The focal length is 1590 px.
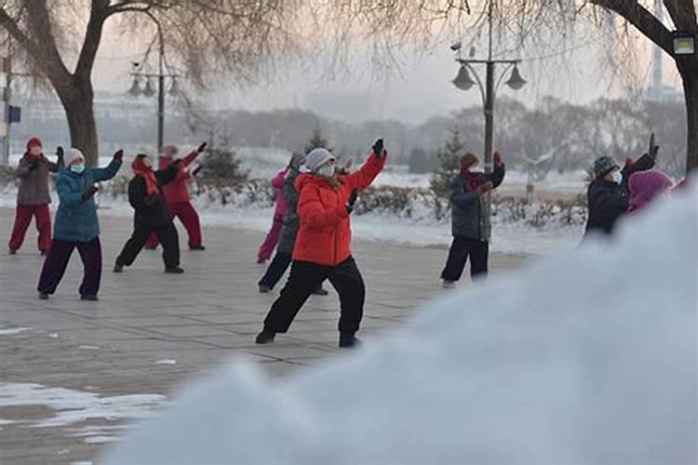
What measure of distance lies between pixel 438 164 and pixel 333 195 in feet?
106

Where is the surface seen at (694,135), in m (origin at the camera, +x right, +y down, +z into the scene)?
(3.93, -1.11, 18.11)

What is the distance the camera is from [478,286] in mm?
2393

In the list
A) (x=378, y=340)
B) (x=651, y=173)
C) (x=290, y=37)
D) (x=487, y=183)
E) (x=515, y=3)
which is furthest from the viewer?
(x=290, y=37)

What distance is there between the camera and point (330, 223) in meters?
10.5

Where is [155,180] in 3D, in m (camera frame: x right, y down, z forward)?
(-2.19, -0.59, 18.03)

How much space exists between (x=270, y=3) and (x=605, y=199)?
8.78m

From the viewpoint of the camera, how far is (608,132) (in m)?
69.2

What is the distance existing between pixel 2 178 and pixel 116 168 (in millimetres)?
29924

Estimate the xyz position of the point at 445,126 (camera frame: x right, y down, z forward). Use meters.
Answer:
(3.69, -4.04, 60.94)

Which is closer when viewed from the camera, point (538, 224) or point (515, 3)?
point (515, 3)

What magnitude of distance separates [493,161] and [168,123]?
123 ft

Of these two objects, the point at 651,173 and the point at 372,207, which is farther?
the point at 372,207

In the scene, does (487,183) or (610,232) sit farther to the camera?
(487,183)

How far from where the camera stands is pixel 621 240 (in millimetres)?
2324

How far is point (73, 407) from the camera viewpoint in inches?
319

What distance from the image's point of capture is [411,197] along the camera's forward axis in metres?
32.2

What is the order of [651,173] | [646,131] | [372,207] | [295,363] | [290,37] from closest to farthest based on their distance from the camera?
[295,363] < [651,173] < [290,37] < [372,207] < [646,131]

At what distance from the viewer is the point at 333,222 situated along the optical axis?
34.3 feet

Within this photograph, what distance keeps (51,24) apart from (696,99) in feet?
42.5

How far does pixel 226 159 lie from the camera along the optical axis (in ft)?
148

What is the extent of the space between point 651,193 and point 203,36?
17.9m

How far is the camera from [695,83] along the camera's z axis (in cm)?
1788
